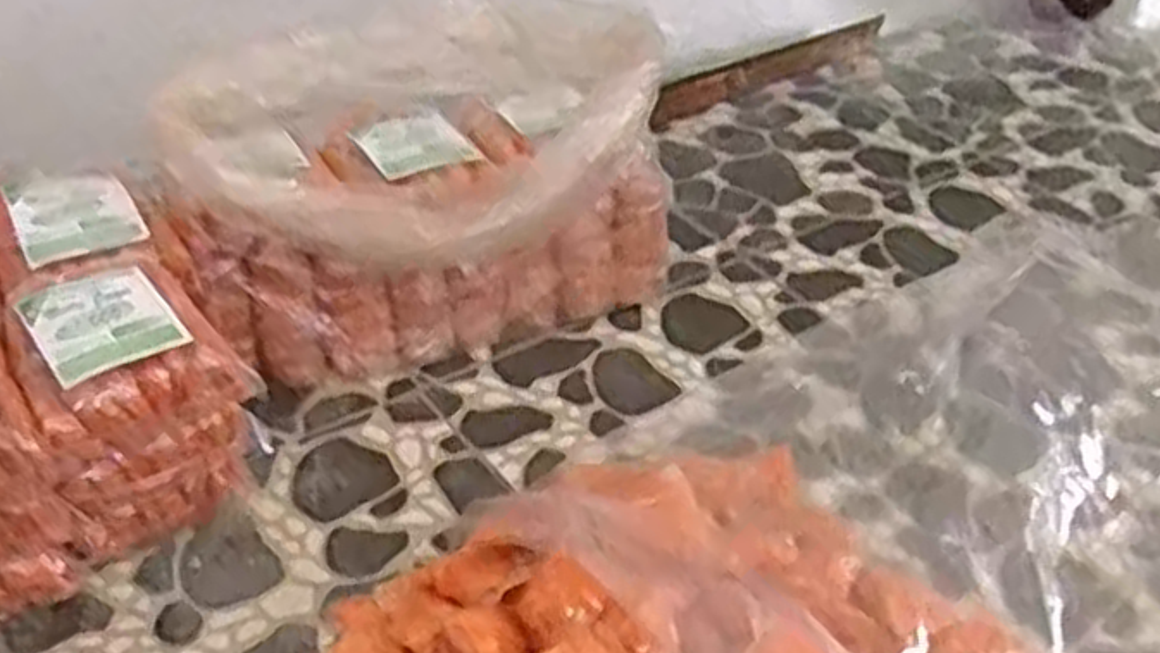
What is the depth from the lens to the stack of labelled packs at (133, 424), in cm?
91.6
